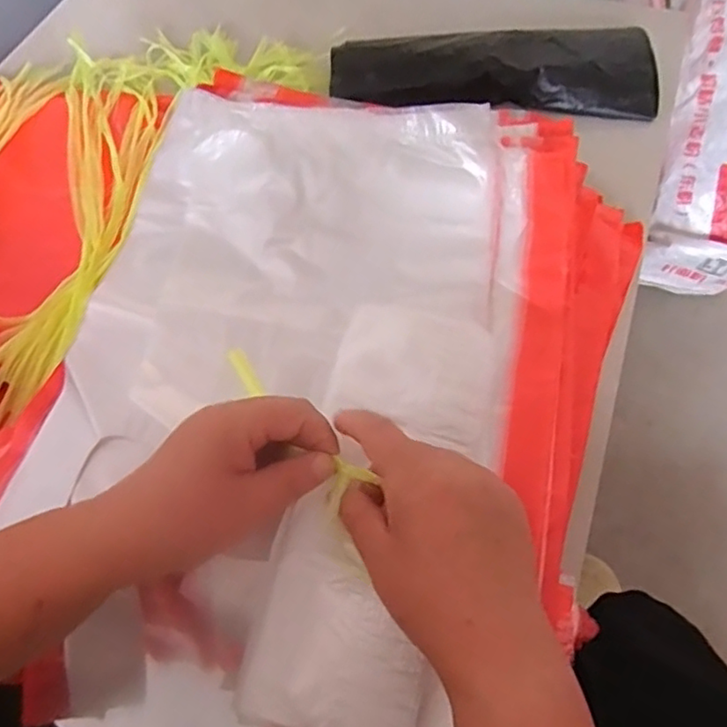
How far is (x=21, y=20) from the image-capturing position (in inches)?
33.54

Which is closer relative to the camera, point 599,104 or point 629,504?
point 599,104

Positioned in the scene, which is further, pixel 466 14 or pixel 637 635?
pixel 466 14

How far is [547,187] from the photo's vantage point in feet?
1.323

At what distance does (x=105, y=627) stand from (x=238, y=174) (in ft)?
1.106

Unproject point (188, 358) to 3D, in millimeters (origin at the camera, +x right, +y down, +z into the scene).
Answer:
(-125, -3, 431)

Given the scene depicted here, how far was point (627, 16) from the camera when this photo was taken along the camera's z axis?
0.741m

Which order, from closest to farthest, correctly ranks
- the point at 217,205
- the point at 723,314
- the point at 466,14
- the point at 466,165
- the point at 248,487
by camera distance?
the point at 248,487
the point at 466,165
the point at 217,205
the point at 466,14
the point at 723,314

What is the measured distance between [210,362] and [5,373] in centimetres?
20.5

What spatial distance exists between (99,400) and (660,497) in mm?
791

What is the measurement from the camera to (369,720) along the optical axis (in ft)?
1.058

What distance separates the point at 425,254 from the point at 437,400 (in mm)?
123

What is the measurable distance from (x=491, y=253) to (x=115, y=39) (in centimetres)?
70.2

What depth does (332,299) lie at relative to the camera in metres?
0.454

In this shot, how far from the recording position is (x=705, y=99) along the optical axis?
86.1 cm

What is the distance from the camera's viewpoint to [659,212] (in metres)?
0.954

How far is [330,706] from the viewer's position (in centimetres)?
32.1

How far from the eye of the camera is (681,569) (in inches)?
32.87

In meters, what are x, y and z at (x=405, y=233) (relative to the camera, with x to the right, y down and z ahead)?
(0.031, -0.096, 0.445)

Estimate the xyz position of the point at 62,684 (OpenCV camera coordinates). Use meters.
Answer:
(-0.201, 0.214, 0.402)

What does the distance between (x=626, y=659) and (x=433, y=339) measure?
24.6 centimetres

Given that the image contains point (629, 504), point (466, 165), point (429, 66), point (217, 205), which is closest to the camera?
point (466, 165)
